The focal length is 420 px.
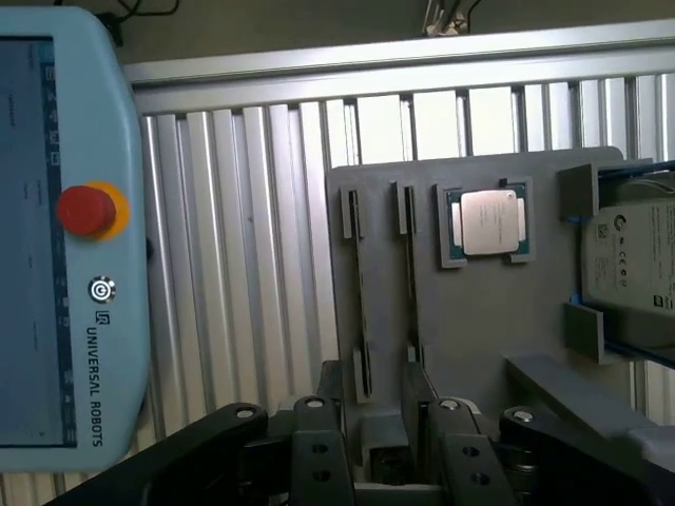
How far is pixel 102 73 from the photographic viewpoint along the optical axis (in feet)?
0.83

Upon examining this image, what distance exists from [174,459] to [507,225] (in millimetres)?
253

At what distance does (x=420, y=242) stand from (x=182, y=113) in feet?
0.64

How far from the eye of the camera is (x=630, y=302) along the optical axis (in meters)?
0.24

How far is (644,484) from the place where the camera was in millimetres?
73

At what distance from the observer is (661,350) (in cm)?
22.3

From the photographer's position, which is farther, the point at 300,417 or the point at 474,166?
the point at 474,166

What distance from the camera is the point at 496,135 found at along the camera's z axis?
29.6 centimetres

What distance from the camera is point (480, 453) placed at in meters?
0.08

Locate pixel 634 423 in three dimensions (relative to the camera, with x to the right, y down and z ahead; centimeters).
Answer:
(13.0, 7.2, 17.9)

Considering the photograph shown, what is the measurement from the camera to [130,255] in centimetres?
26.1

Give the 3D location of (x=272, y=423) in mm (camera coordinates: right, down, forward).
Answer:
(-16, 43, 107)

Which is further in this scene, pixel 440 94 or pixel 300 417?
pixel 440 94

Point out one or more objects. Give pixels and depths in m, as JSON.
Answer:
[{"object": "ram", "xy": [359, 296], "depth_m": 0.297}, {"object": "processor chip", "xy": [487, 221], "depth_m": 0.278}, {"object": "hard drive", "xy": [633, 265], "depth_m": 0.238}]

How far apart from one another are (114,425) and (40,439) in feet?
0.17

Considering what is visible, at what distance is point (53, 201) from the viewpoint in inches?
10.28

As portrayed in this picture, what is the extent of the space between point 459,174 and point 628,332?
14.3cm
